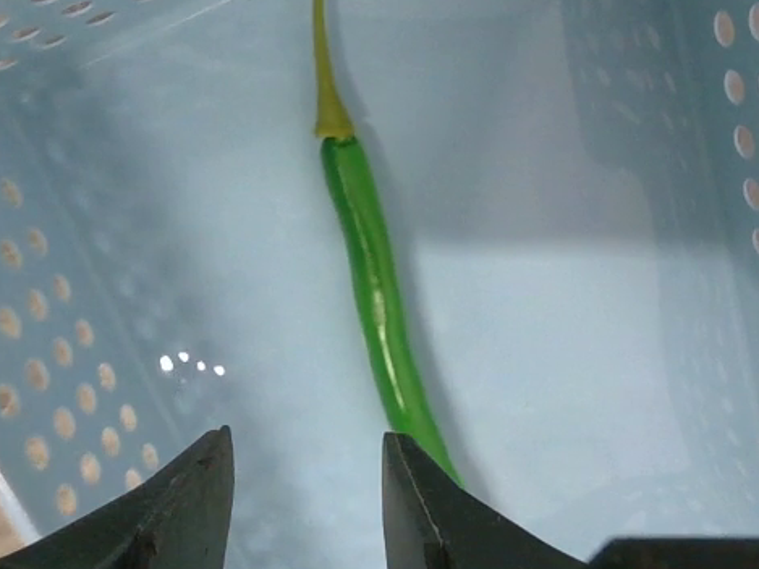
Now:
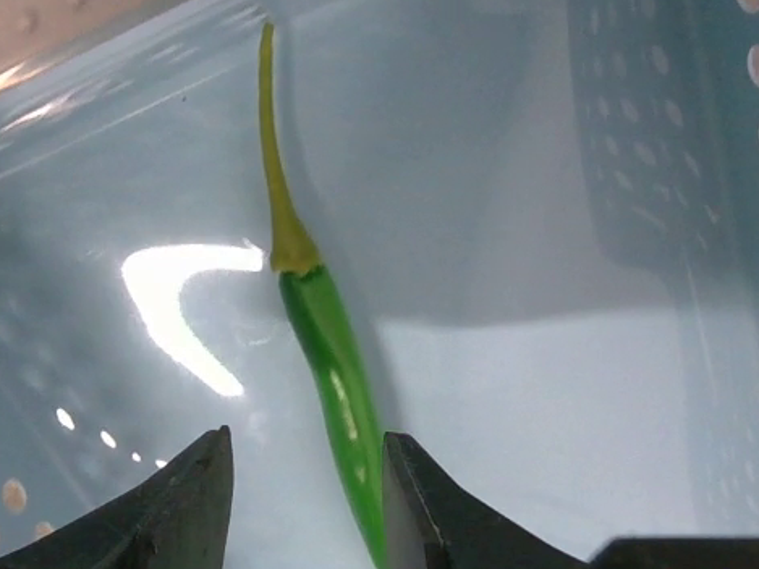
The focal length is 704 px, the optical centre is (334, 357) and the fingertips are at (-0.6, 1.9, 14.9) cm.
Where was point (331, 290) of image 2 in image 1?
[364, 159]
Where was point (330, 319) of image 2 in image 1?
[362, 192]
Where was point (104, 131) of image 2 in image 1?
[183, 23]
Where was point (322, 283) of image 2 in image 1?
[356, 153]
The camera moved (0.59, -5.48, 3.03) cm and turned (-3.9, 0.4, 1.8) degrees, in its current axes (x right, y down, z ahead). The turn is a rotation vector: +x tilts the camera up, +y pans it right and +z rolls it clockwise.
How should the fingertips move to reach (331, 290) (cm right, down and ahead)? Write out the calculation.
In image 1: (364, 159)
Lens distortion: small
Without the rotation = (364, 159) rotated by (3.9, -0.4, -1.8) degrees = (353, 105)
Shift in y = 105 - 290 = -185 px
Pixels from centre = 105 - 357 = -252 px
Depth = (focal length * move down - pixels from centre * move ahead) / shift = (704 * (-5.48) - (-252) * 3.03) / (-185) = (-3857.92 - (-763.56)) / (-185) = -3094.36 / (-185) = 16.7 cm
Right of the camera = (x - centre x) * depth / focal length = (331 - 334) * 16.7 / 704 = -0.1 cm
Down from the camera = (y - centre y) * depth / focal length = (290 - 357) * 16.7 / 704 = -1.6 cm
Offset = (right, down, depth) - fingertips = (-0.1, -1.6, 16.7) - (-0.6, 1.9, 14.9) = (0.5, -3.5, 1.8) cm
Between the fingers? no
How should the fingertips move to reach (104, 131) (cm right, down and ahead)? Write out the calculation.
In image 1: (183, 23)
Lens distortion: small
Without the rotation = (183, 23) rotated by (3.9, -0.4, -1.8) degrees = (161, -33)
Shift in y = -33 - 131 = -164 px
Pixels from centre = -33 - 357 = -390 px
Depth = (focal length * move down - pixels from centre * move ahead) / shift = (704 * (-5.48) - (-390) * 3.03) / (-164) = (-3857.92 - (-1181.7)) / (-164) = -2676.22 / (-164) = 16.3 cm
Right of the camera = (x - centre x) * depth / focal length = (104 - 334) * 16.3 / 704 = -5.3 cm
Down from the camera = (y - centre y) * depth / focal length = (131 - 357) * 16.3 / 704 = -5.2 cm
Offset = (right, down, depth) - fingertips = (-5.3, -5.2, 16.3) - (-0.6, 1.9, 14.9) = (-4.7, -7.1, 1.4) cm
Between the fingers? no
